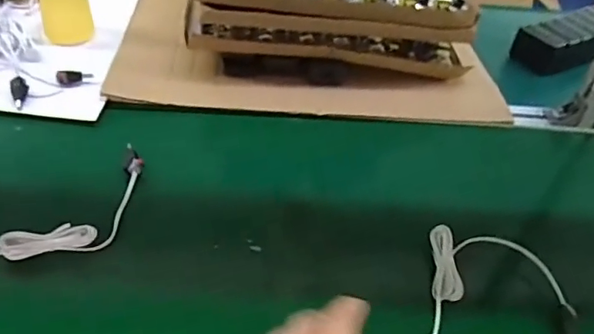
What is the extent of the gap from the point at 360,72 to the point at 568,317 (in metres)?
0.385

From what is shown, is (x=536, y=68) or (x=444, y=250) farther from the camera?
(x=536, y=68)

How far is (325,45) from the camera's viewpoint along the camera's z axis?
67.6 centimetres

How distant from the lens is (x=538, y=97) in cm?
78.3

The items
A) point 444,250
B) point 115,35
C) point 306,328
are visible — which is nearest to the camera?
point 306,328

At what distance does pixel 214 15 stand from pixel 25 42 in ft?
0.827

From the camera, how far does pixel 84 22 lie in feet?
2.244

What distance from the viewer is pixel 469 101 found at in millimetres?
702

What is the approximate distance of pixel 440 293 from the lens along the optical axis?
448mm

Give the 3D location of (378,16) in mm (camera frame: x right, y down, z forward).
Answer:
(97, -182, 649)

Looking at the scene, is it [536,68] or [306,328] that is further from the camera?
[536,68]

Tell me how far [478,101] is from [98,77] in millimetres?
482

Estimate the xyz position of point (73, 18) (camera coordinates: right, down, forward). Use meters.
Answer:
(-0.294, -0.193, 0.673)

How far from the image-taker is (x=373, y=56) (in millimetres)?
683

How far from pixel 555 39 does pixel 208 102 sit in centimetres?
48.3

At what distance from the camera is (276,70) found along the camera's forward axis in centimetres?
67.7

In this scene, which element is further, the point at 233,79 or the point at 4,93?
the point at 233,79

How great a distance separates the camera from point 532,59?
772 mm

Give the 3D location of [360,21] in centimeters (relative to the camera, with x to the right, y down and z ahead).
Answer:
(7.6, -17.7, 65.2)

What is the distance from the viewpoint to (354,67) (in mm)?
694

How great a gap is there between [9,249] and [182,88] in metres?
0.292

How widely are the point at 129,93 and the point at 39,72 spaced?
116mm

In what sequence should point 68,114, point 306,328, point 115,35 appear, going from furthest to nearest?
point 115,35 → point 68,114 → point 306,328
